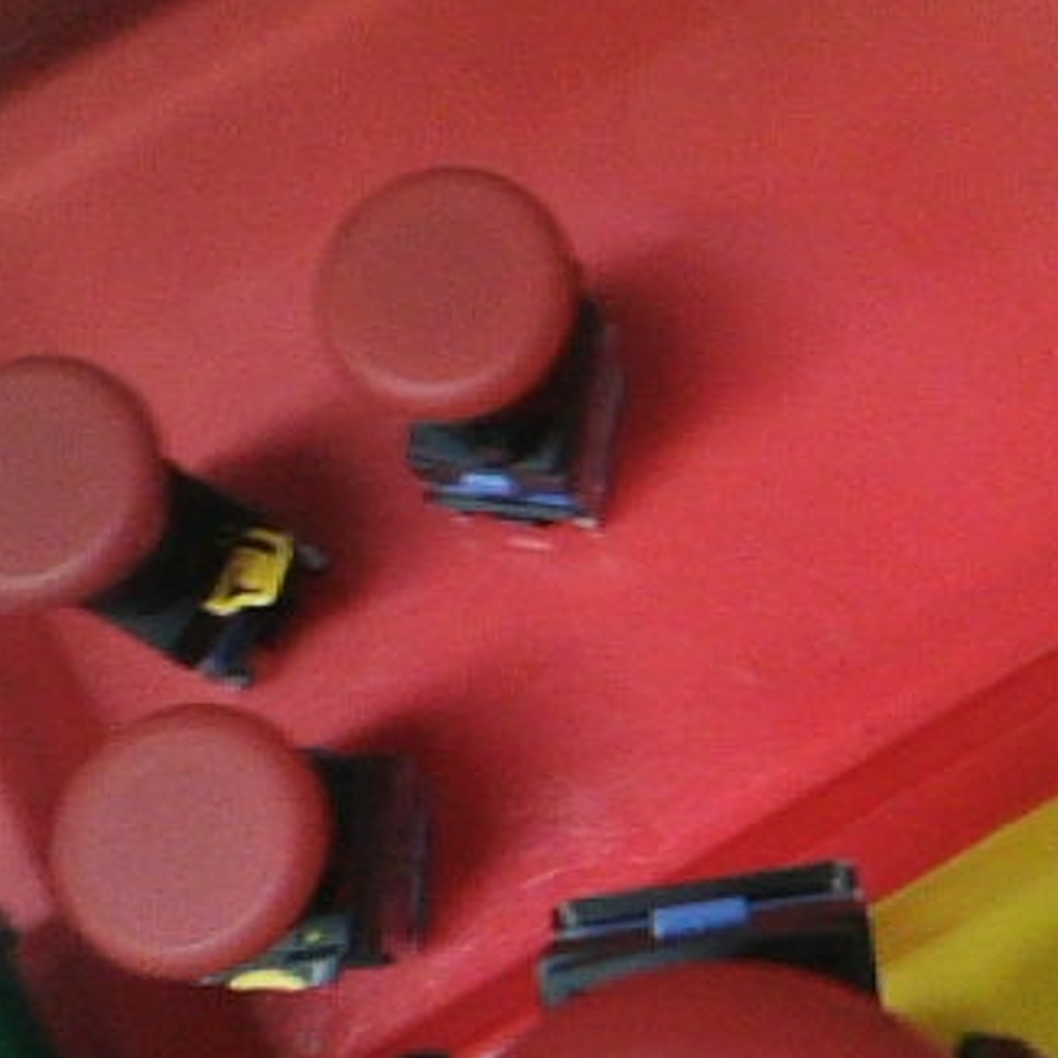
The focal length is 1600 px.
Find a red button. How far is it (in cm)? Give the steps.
Pixel: (444, 281)
Endpoints: (360, 383), (540, 203)
Size in the image = √((540 - 360)² + (383 - 203)²) = 255 px
True size ≈ 3.8 cm
Distance from the camera = focal length × true size / size in the image = 1600 × 3.8 / 255 = 23.8 cm
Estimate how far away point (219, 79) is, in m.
0.33
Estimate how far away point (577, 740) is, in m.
0.30
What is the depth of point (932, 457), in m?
0.30
